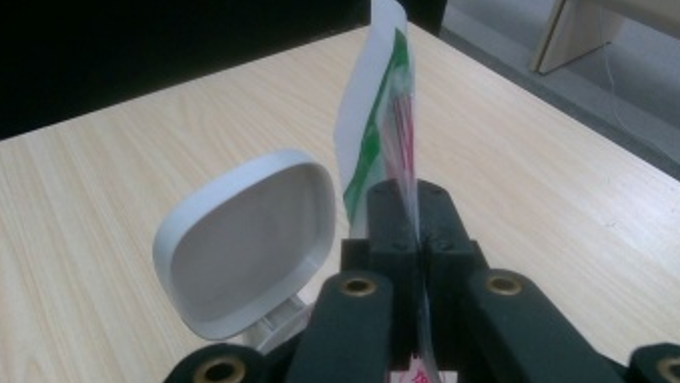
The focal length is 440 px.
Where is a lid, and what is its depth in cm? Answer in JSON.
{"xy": [243, 239], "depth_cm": 16.3}
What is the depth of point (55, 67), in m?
0.516
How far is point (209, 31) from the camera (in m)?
0.645
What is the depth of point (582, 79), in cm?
177.1
